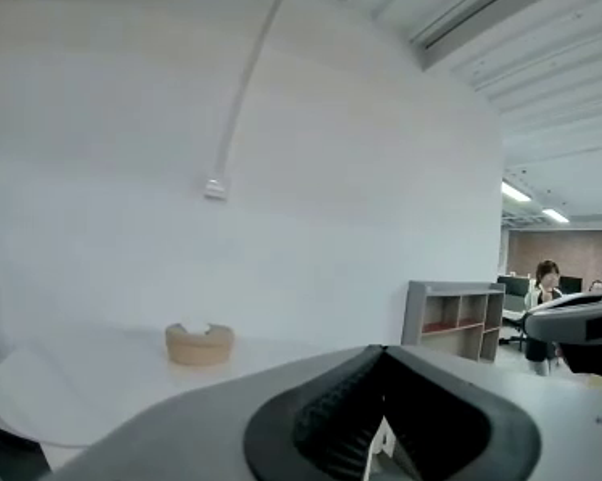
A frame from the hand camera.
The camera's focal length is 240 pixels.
For this image, determine the depth of pixel (327, 164). Tell me briefly.
Answer:
About 1104mm.
Estimate the distance from the camera to pixel (382, 340). Tell me briefly.
Answer:
About 1210mm.
the depth at pixel (230, 279)? Tell me briefly.
Answer:
The camera is 1002mm from pixel (230, 279).
